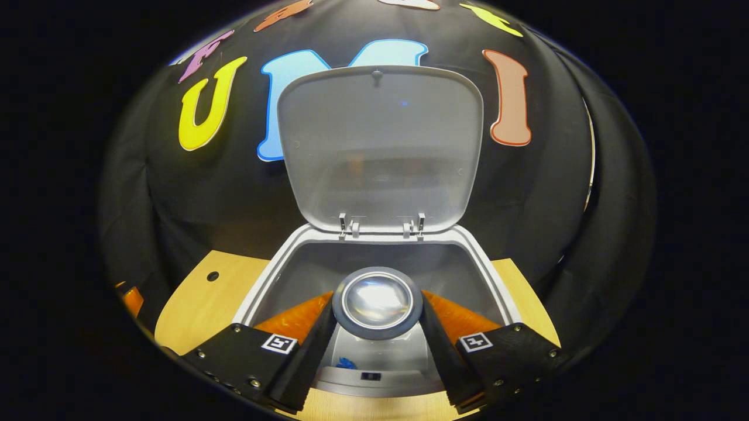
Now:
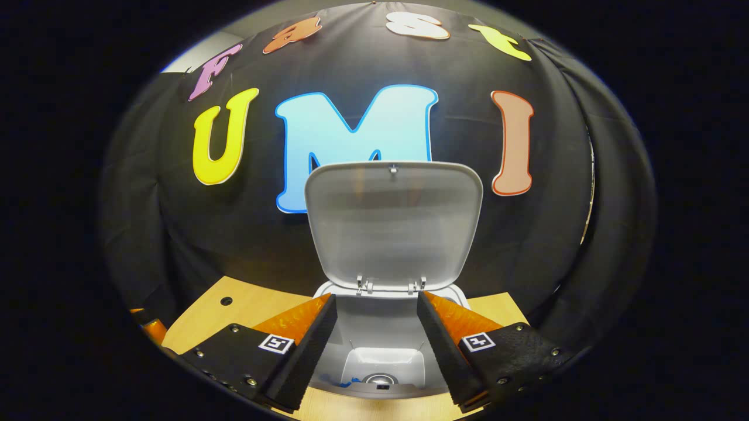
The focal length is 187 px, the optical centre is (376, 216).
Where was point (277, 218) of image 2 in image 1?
[259, 171]
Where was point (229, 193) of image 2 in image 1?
[212, 157]
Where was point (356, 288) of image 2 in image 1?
[338, 231]
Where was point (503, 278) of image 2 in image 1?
[505, 240]
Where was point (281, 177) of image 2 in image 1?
[263, 128]
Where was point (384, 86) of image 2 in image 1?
[373, 40]
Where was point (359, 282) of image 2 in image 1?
[342, 221]
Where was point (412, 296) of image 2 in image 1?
[408, 240]
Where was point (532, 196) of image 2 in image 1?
[531, 153]
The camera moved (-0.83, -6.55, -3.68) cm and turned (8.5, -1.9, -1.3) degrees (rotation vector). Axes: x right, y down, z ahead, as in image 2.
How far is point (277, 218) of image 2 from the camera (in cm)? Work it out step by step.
In image 1: (259, 171)
Lens distortion: too large to triangulate
Depth by eye ~ 41.3 cm
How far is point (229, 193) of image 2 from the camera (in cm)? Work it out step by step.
In image 1: (212, 157)
Lens distortion: too large to triangulate
Depth by eye ~ 39.9 cm
